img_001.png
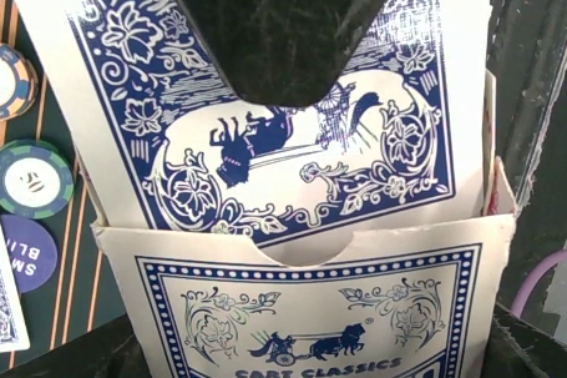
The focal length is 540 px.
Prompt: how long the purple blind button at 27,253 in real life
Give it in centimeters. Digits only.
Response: 4.1

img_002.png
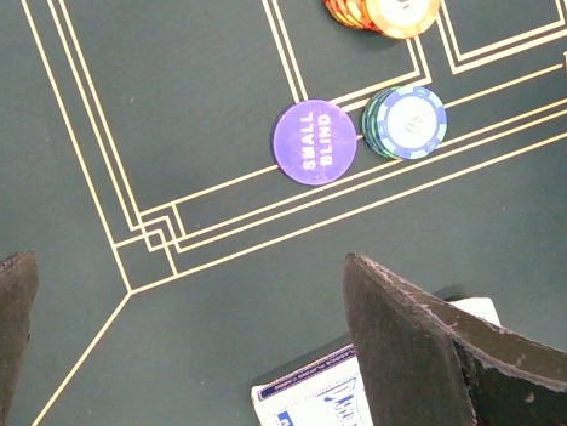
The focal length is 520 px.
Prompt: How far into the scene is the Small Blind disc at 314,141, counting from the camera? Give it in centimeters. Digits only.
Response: 28.8

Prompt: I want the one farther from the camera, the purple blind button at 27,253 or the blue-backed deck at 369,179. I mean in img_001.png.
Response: purple blind button

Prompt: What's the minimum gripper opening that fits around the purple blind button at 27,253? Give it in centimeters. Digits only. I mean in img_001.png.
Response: 2.4

